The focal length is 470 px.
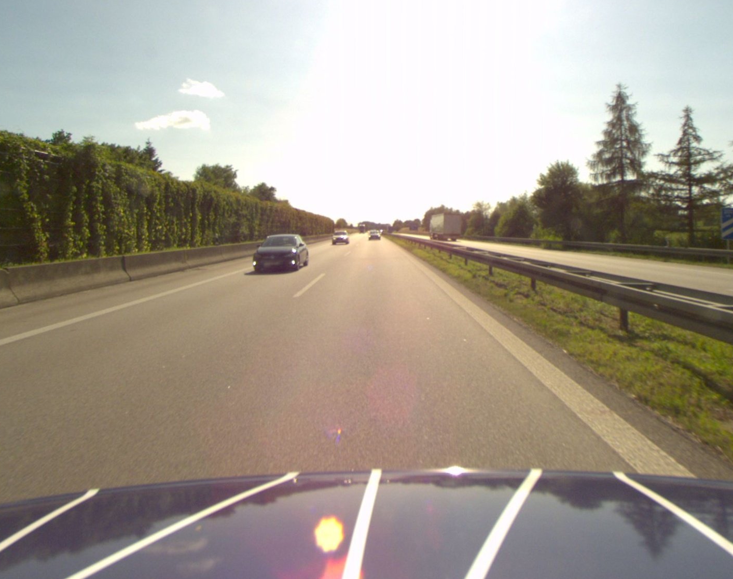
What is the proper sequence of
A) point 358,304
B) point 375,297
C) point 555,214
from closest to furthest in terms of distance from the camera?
point 358,304, point 375,297, point 555,214

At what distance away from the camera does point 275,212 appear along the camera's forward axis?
46614mm

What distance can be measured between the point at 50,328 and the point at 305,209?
59.1 m

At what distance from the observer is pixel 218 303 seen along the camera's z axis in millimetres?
11545

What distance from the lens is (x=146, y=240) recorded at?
67.5ft

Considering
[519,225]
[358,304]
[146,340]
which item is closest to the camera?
[146,340]

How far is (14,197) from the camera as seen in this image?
44.5ft

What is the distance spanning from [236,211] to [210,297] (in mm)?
22144

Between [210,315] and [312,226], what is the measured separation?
6524cm

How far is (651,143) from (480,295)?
33.6 metres

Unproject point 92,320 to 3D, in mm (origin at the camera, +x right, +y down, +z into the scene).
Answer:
(-5442, 577, 9672)

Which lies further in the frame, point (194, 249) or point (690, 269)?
point (194, 249)

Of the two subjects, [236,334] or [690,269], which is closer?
[236,334]

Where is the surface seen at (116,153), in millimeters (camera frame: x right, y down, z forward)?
(-36981, -20371, 69043)

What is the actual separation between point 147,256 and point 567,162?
127 ft

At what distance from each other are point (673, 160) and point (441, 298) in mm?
25390

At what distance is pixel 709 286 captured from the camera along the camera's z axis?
43.6 ft

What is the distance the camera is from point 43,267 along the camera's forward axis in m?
14.3

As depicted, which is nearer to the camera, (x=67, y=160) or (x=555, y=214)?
(x=67, y=160)

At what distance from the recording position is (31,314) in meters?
10.9

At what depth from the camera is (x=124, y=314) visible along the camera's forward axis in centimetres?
1033

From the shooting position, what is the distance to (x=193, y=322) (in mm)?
9138

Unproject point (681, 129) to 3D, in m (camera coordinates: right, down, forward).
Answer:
(19.16, -9.68, 27.29)
